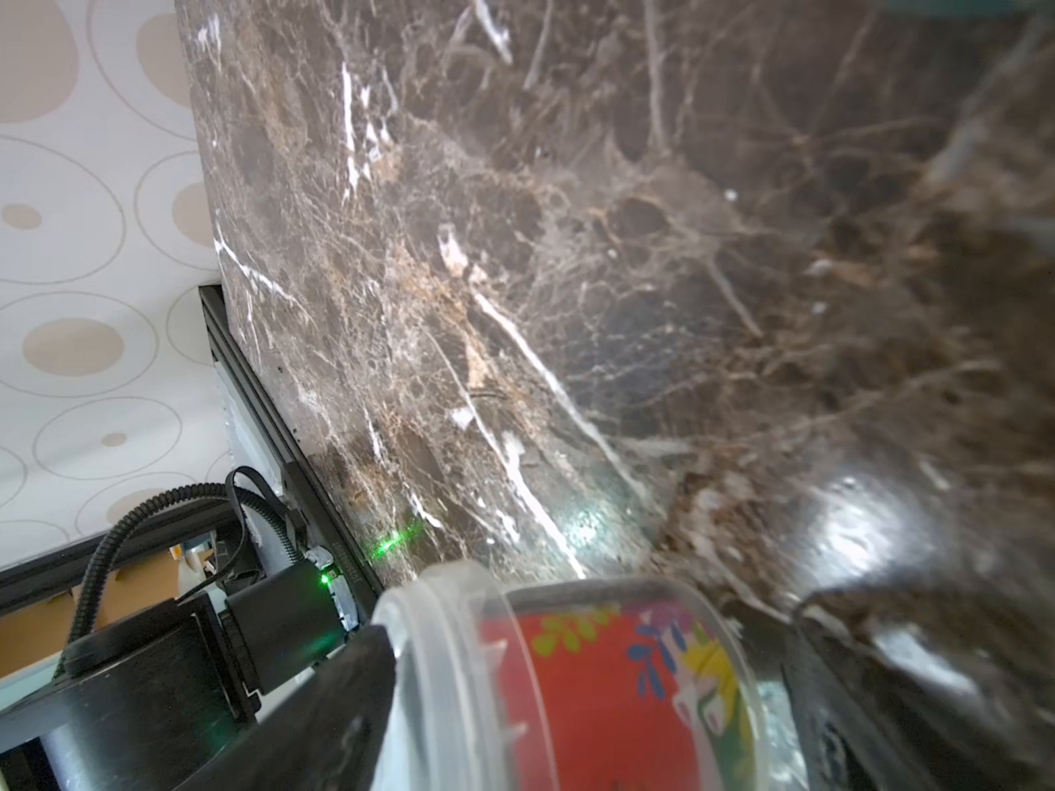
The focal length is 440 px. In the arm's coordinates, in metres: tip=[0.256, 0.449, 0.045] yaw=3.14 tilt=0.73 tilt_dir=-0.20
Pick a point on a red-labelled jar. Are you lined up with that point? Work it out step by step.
Red-labelled jar: pixel (596, 699)
Going straight down, the gripper lands at: (592, 644)
Offset right in the image ≈ 0.010 m
Offset up in the image ≈ 0.003 m
Image right, in the arm's axes = (cos(yaw), sin(yaw)) = (cos(3.14), sin(3.14)) = (-1.000, 0.002)
Image up, in the arm's axes = (-sin(yaw), cos(yaw)) = (-0.002, -1.000)
Move = offset right × image right + offset up × image up = 0.010 × (-1.000, 0.002) + 0.003 × (-0.002, -1.000) = (-0.010, -0.003) m
Goal = tip + move = (0.256, 0.449) + (-0.010, -0.003) = (0.246, 0.446) m
Length of the move = √((-0.010)² + (-0.003)²) = 0.010 m
Lined up (within 0.02 m)? 0.010 < 0.02, so yes
